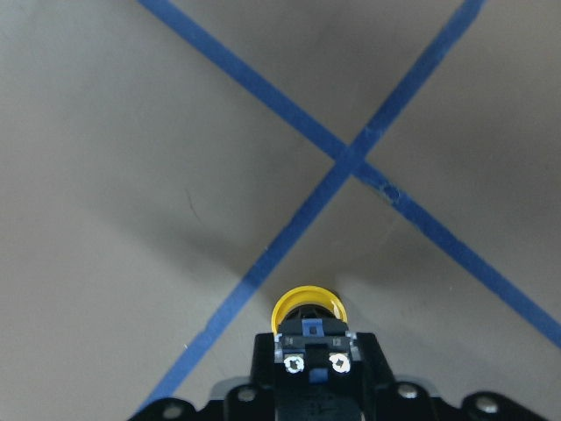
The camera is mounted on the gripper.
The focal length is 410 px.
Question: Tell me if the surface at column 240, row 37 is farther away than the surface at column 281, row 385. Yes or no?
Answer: yes

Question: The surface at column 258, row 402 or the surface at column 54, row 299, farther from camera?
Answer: the surface at column 54, row 299

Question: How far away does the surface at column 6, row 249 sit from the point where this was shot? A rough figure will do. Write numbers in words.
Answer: twenty-two centimetres

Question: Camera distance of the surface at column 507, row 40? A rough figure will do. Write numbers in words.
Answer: twenty centimetres

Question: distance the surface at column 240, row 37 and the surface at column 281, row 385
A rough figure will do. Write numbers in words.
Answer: sixteen centimetres

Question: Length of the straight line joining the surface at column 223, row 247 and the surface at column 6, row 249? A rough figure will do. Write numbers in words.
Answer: twelve centimetres

